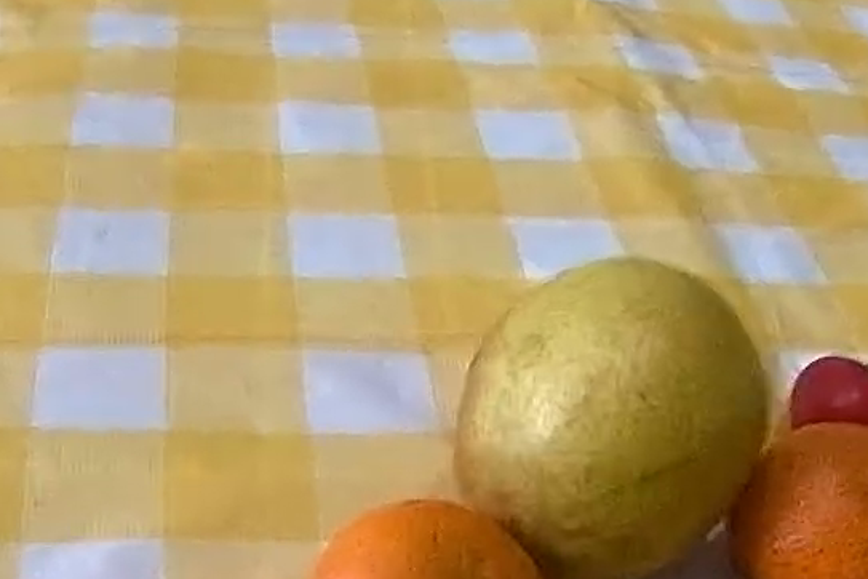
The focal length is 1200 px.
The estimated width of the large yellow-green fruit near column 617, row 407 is 6.2 centimeters.
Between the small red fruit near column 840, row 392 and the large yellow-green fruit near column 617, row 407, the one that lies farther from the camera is the small red fruit.
